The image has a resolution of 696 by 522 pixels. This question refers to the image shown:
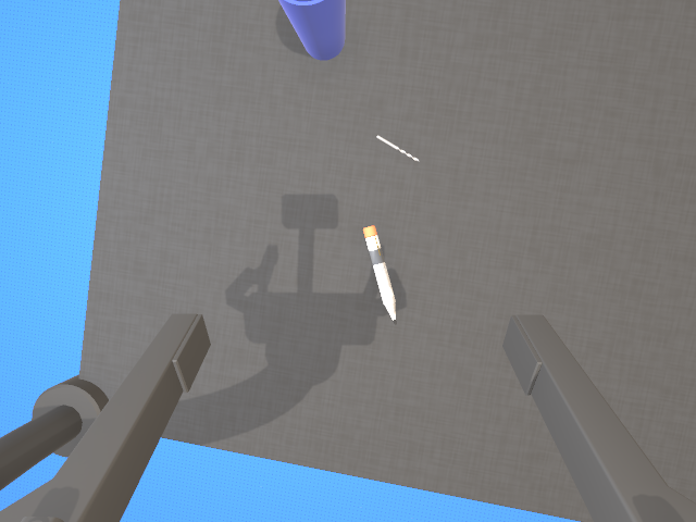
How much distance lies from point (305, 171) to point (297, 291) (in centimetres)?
13.9

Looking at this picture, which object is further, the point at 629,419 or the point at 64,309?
the point at 64,309

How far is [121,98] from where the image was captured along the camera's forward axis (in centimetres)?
42.5

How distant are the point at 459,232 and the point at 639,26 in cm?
28.0

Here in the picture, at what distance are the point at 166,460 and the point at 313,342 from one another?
3.230 ft

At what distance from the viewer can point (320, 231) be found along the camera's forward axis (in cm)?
41.7

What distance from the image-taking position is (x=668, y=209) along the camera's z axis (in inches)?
15.33

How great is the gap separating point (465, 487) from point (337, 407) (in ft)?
0.574

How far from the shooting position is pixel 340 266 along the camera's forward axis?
0.418m

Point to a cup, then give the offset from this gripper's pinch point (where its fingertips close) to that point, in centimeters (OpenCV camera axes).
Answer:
(319,25), offset (-2.8, -23.4, 21.3)

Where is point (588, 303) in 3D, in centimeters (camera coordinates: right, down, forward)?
(26.5, 4.7, 40.1)

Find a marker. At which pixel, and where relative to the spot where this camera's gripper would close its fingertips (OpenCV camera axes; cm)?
(381, 270), offset (3.4, -1.2, 28.6)

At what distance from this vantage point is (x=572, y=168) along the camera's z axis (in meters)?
0.394

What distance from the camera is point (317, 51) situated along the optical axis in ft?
1.258

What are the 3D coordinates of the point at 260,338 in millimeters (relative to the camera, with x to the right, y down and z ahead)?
(-103, 92, 430)

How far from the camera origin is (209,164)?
0.422 m

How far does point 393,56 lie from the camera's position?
400mm

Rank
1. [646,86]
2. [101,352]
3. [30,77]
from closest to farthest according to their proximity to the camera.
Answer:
[646,86] → [101,352] → [30,77]

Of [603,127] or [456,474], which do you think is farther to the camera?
[456,474]
